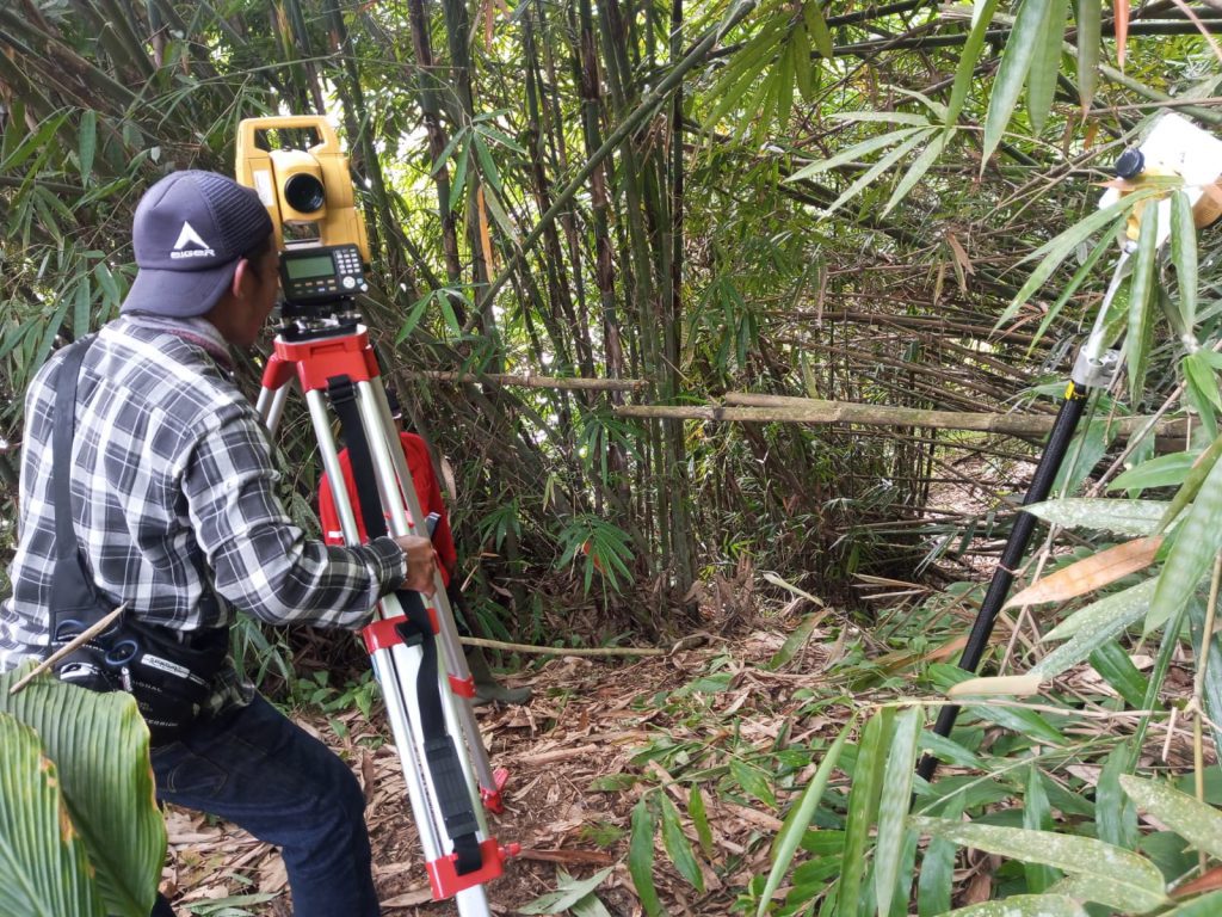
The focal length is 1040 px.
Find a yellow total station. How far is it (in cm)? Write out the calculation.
Position in the image: (301, 184)
Edges: (252, 117), (365, 263)
Size in the image = sqrt((365 - 252)**2 + (263 - 117)**2) = 185 px
Real size ~ 28.0 cm
Distance from the camera = focal length * real size / size in the image = 1040 * 28.0 / 185 = 157.4 cm
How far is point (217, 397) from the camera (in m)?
1.413
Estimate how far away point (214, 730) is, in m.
1.563
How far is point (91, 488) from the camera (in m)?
1.444
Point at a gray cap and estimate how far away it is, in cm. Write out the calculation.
Position in the image: (192, 242)
Edges: (143, 311), (235, 182)
Size in the image = sqrt((235 - 143)**2 + (311 - 182)**2) = 158 px
Real size ~ 22.2 cm
Distance from the camera = focal length * real size / size in the image = 1040 * 22.2 / 158 = 146.1 cm
